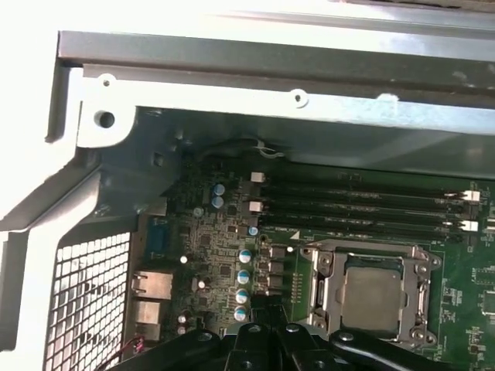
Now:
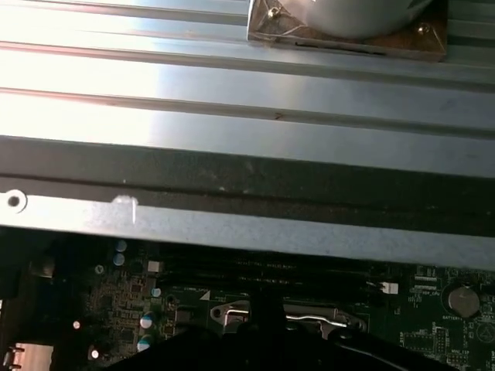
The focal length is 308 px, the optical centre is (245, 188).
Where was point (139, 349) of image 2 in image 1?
[240, 282]
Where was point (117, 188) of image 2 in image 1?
[381, 88]
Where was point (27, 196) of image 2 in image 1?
[308, 94]
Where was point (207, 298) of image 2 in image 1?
[297, 237]
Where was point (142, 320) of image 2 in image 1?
[241, 255]
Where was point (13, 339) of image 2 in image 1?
[136, 268]
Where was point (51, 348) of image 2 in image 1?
[170, 276]
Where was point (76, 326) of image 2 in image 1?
[183, 261]
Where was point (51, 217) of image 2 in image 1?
[328, 111]
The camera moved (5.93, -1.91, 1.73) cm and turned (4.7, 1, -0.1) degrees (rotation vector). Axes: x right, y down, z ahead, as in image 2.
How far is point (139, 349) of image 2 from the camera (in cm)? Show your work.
Match in image 1: (240, 282)
Lens distortion: small
Without the rotation = (240, 282) rotated by (-4.7, -1, 0.1) degrees = (234, 310)
Disparity in x = 234 - 139 = 95 px
Pixels from centre = 234 - 245 = -11 px
Depth = (focal length * move right - pixels from centre * move ahead) / disparity = (308 * 5.93 - (-11) * 1.73) / 95 = (1826.44 - (-19.03)) / 95 = 1845.47 / 95 = 19.4 cm
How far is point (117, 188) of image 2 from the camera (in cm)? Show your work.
Match in image 1: (381, 88)
Lens distortion: small
Without the rotation = (381, 88) rotated by (-4.7, -1, 0.1) degrees = (372, 116)
Disparity in x = 372 - 117 = 255 px
Pixels from centre = 372 - 245 = 127 px
Depth = (focal length * move right - pixels from centre * move ahead) / disparity = (308 * 5.93 - 127 * 1.73) / 255 = (1826.44 - 219.71) / 255 = 1606.73 / 255 = 6.3 cm
